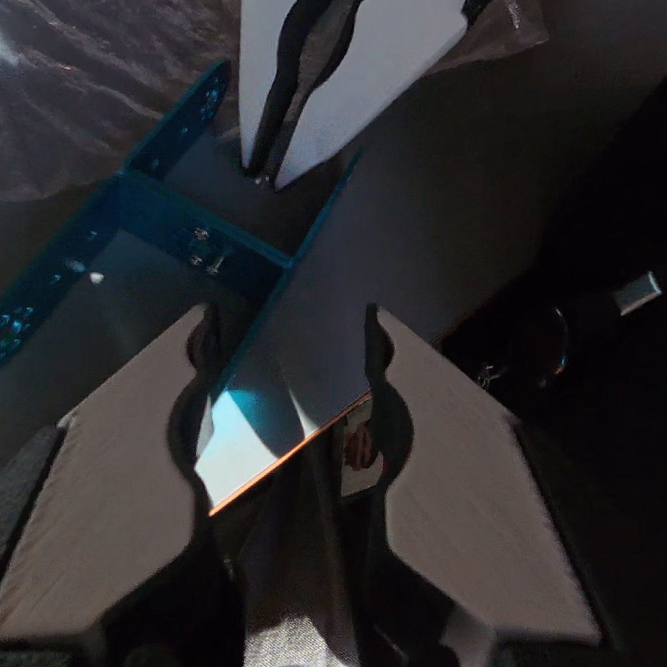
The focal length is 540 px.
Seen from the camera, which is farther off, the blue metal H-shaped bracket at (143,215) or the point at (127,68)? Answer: point at (127,68)
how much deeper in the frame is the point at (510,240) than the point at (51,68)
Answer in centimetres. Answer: 4
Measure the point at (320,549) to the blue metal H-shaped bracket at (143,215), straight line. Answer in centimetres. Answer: 11
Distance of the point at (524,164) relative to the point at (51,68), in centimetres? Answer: 19
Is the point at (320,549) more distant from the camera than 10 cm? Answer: Yes
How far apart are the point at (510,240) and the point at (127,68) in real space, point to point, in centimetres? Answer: 16
